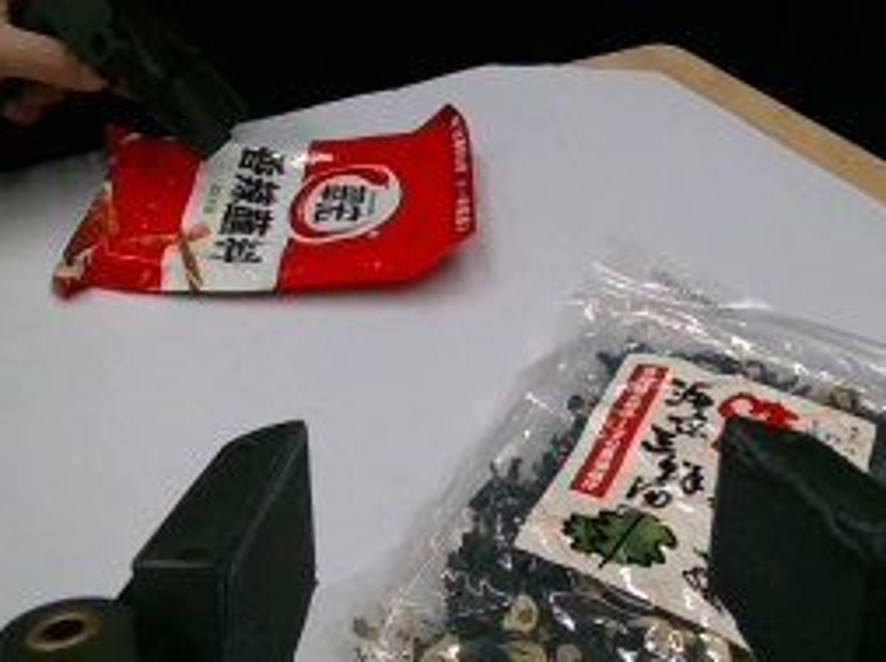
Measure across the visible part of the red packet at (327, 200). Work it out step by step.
Actual size: about 20.4 cm
Edges: (84, 216), (472, 192)
Apparent size = sqrt((472 - 84)^2 + (216 - 192)^2) = 389 px
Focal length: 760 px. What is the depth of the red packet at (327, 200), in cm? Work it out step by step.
Depth = focal length * actual size / apparent size = 760 * 20.4 / 389 = 39.9 cm
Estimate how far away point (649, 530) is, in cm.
25.3
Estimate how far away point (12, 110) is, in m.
0.429
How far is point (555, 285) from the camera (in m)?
0.386
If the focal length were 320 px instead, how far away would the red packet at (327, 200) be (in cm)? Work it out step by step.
Depth = focal length * actual size / apparent size = 320 * 20.4 / 389 = 16.8 cm
